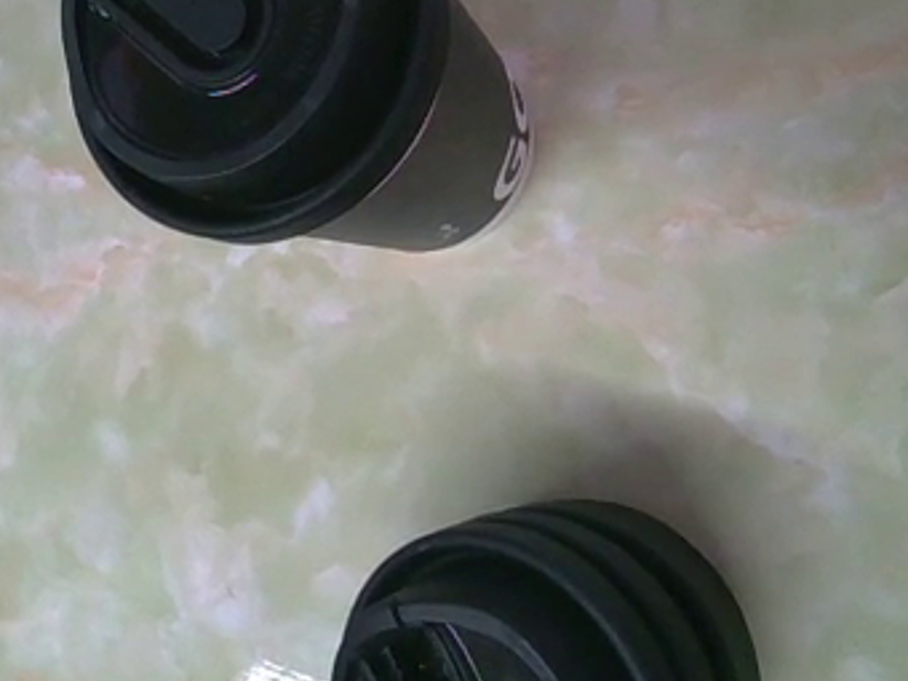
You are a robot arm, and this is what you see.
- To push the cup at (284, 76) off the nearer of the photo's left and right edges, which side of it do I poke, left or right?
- Right
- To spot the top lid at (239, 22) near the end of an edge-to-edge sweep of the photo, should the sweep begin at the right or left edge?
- Right
